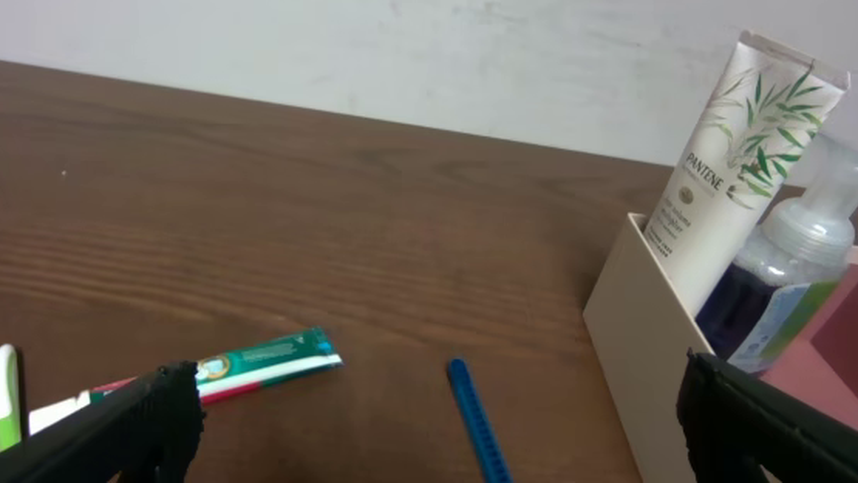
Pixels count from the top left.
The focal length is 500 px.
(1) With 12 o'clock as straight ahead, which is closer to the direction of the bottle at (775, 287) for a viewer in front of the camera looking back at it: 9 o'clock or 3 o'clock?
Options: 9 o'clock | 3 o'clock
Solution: 9 o'clock
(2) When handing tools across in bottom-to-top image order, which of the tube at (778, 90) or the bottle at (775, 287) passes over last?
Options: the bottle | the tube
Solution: the tube
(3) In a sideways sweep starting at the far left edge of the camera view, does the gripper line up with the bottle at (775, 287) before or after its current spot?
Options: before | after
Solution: after
